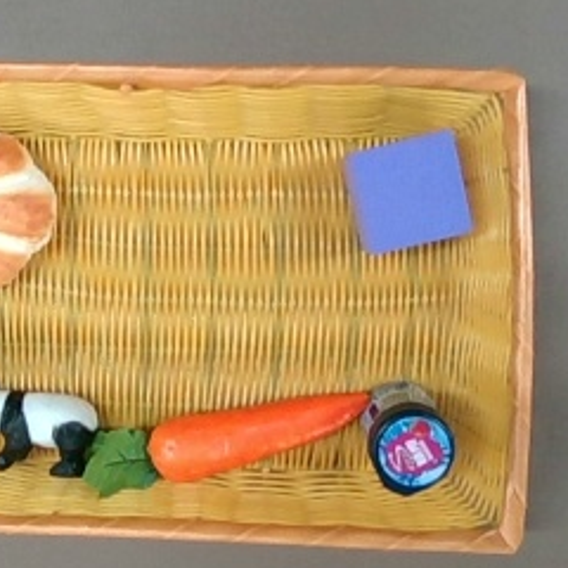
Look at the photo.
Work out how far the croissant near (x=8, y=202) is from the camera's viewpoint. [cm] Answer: It's roughly 55.3 centimeters from the lens.
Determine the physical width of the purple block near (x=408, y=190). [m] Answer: roughly 0.063 meters
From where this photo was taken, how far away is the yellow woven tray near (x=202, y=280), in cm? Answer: That's 60.1 centimeters.
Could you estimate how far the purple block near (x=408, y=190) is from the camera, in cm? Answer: 52.8 centimeters from the camera.
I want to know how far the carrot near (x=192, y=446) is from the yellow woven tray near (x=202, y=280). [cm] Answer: Somewhere around 10.7 centimeters.
